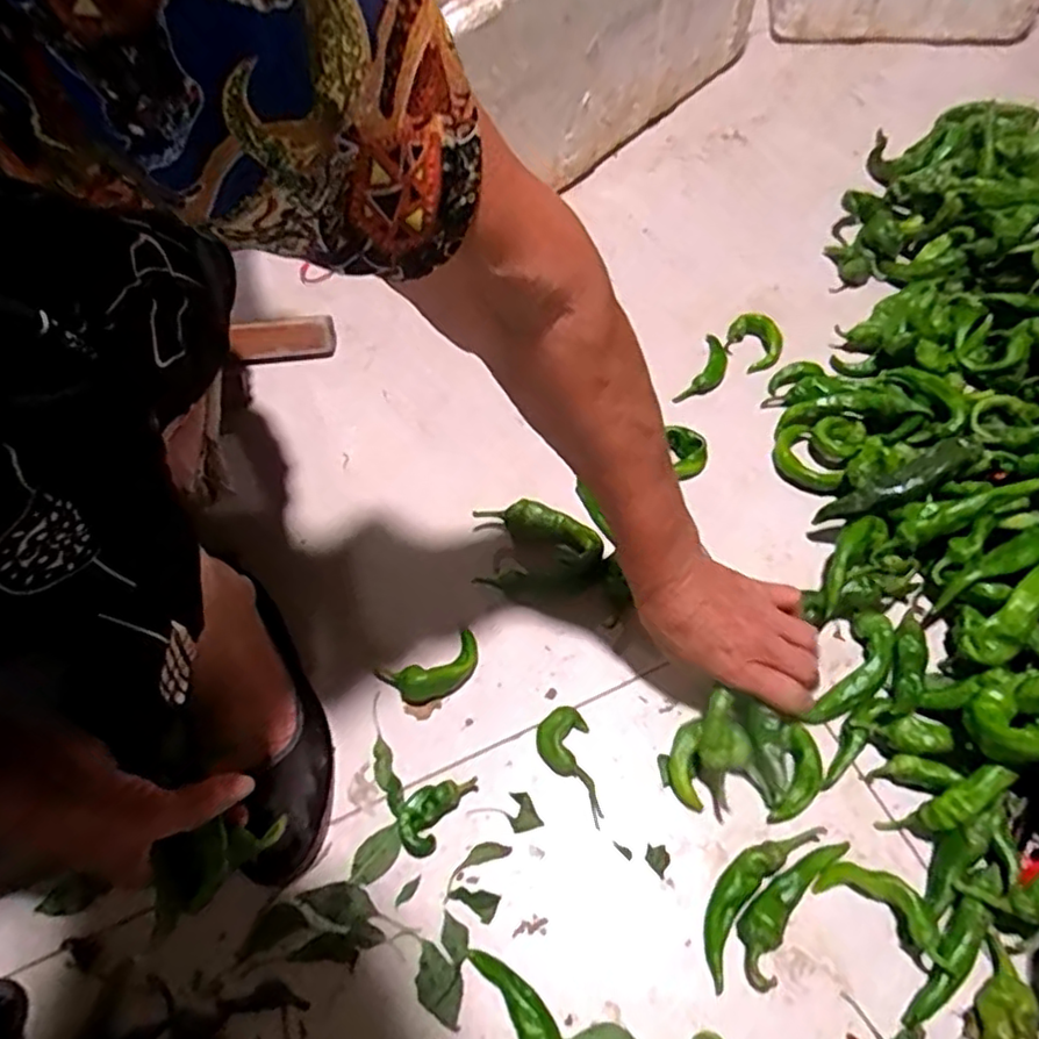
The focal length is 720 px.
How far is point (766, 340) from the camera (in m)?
0.715
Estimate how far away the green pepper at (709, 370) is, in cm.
70.9
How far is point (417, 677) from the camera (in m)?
0.546
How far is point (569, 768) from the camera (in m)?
0.507
